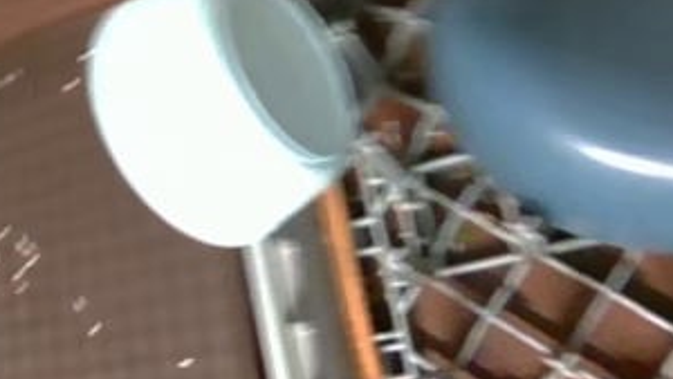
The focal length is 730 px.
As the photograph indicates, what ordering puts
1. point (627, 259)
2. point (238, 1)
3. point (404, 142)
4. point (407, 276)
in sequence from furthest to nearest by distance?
1. point (404, 142)
2. point (407, 276)
3. point (627, 259)
4. point (238, 1)

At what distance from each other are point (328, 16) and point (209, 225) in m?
0.186

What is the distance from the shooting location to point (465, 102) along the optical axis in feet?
1.020

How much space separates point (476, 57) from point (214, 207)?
0.393ft

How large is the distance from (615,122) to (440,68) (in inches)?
2.90

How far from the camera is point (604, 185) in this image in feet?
0.943

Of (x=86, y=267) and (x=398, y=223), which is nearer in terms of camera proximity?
(x=398, y=223)

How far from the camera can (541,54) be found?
0.291 meters

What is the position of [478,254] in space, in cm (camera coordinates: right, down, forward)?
(6.9, 3.3, 38.1)

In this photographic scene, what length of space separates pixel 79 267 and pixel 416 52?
246 mm

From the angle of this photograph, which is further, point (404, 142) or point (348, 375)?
point (404, 142)

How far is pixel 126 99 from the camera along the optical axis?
10.28 inches

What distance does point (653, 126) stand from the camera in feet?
0.909

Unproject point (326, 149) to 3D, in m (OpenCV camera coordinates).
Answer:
(-0.005, -0.016, 0.290)

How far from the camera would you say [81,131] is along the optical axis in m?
0.471

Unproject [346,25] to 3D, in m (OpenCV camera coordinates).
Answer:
(0.004, -0.092, 0.418)

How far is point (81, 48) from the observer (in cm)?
48.3

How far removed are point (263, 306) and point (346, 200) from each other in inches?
4.19

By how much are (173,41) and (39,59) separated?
280mm

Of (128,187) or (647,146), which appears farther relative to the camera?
(128,187)

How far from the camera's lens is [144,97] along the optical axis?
25.9 centimetres

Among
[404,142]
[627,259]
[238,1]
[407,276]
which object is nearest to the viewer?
[238,1]

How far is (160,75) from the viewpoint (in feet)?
0.848
